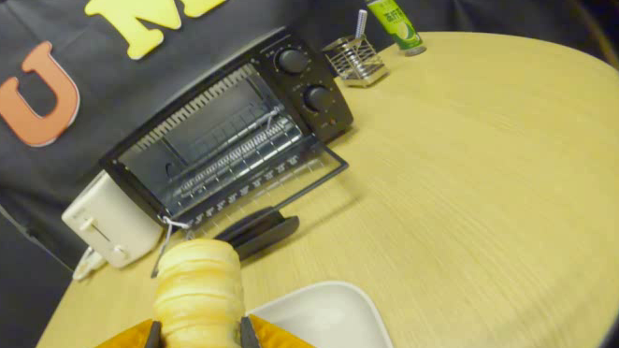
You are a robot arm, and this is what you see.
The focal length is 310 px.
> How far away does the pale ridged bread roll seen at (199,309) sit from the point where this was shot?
The pale ridged bread roll seen at (199,309) sits about 0.114 m away.
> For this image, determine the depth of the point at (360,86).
The point at (360,86) sits about 0.605 m away.
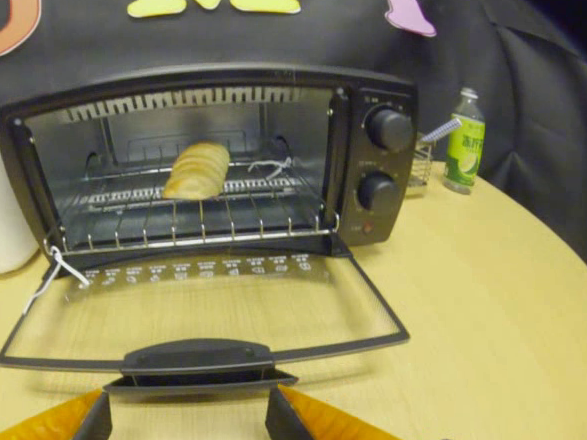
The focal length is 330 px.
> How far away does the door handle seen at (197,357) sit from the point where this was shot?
The door handle seen at (197,357) sits about 0.147 m away.
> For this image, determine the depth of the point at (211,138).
The point at (211,138) sits about 0.433 m away.
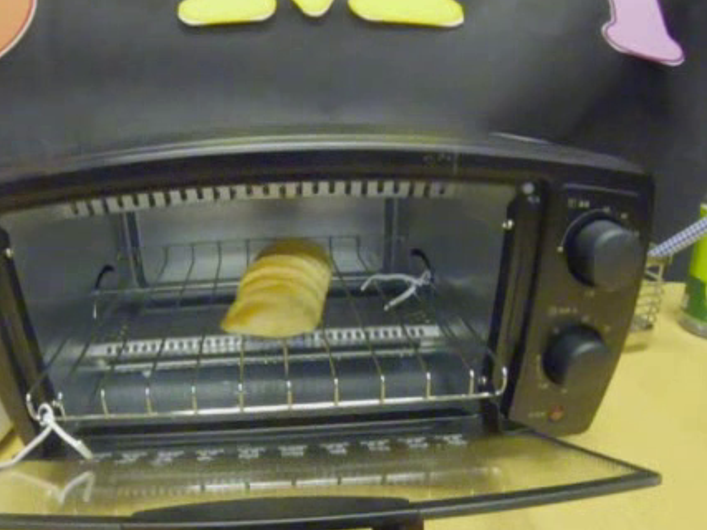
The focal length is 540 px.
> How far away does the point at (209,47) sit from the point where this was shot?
The point at (209,47) sits about 0.583 m away.
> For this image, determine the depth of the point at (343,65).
The point at (343,65) sits about 0.615 m away.
